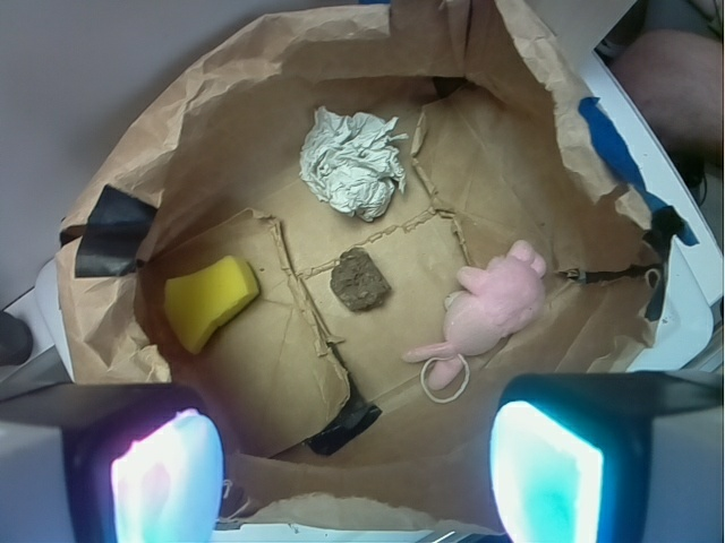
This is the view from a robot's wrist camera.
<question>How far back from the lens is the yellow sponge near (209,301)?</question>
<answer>21.8 centimeters</answer>
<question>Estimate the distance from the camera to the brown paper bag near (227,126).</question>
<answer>21.3 centimeters</answer>
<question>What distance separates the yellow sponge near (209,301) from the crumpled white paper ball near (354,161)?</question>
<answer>11.7 centimeters</answer>
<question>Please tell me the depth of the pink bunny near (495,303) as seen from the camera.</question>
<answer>20.4 centimeters</answer>
